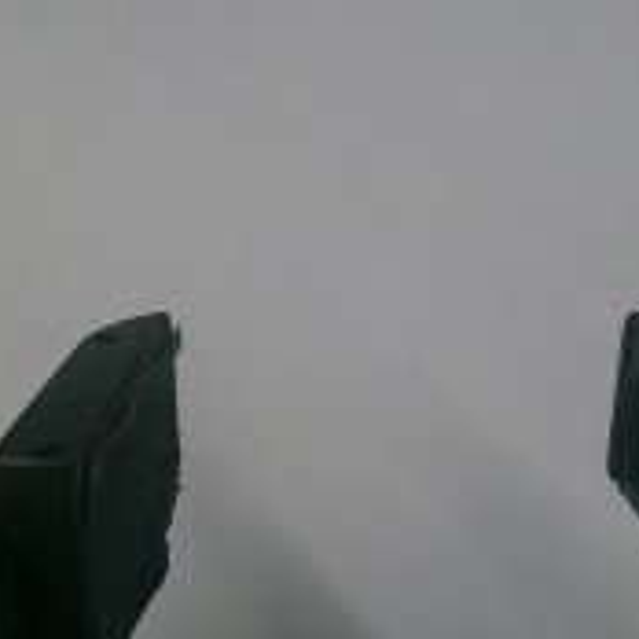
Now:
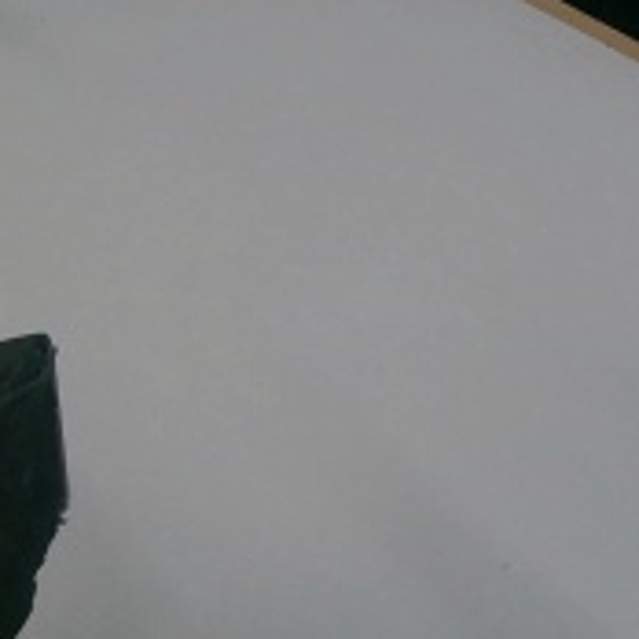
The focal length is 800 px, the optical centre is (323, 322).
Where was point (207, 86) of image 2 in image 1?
out of view
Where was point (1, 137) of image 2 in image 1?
out of view
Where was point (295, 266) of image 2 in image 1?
[313, 228]
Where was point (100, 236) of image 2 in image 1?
[64, 195]
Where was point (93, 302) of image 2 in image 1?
[50, 285]
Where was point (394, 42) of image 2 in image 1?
out of view
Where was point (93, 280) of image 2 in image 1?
[52, 255]
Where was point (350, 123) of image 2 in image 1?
[382, 40]
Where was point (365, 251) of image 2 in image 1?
[401, 206]
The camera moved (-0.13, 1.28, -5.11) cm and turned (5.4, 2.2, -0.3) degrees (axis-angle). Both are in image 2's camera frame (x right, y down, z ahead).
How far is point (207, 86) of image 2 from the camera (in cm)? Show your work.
Same point in image 1: out of view, so can't triangulate
Estimated depth: about 31.8 cm
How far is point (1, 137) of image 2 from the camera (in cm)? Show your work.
Same point in image 1: out of view, so can't triangulate
Estimated depth: about 26.2 cm
